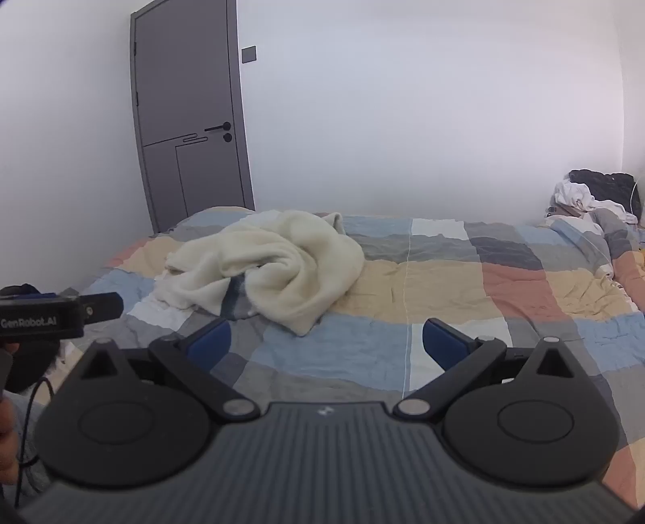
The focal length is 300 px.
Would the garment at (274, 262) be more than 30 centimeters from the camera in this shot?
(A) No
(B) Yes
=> B
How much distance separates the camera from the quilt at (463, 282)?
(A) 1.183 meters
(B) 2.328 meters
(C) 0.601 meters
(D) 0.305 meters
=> C
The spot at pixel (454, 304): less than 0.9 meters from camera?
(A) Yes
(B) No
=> A
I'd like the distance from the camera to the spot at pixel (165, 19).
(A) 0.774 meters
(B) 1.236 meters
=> B
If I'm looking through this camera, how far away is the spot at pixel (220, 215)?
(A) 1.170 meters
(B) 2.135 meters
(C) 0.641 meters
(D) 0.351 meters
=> A
